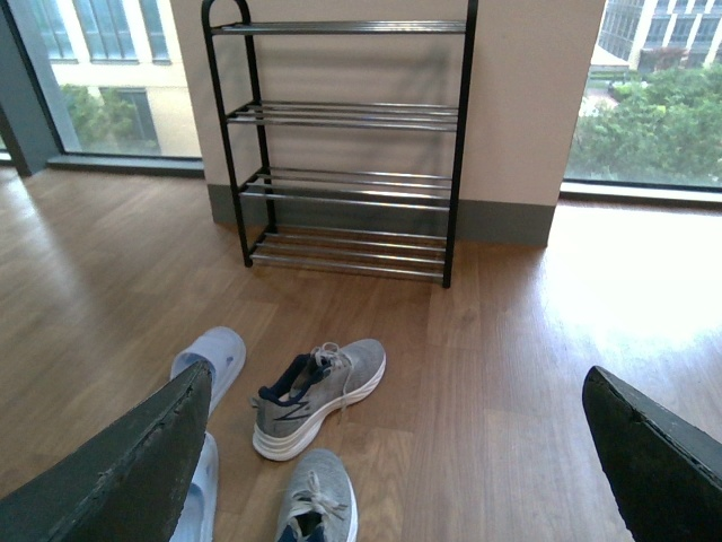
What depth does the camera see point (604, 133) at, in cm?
about 138.2 centimetres
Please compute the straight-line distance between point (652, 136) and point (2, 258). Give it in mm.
about 1876 millimetres
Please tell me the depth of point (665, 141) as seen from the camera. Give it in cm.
about 135.5 centimetres
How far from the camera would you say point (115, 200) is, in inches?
about 57.6 inches
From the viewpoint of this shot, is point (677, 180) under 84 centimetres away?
no
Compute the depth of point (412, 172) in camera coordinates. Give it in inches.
about 43.4 inches
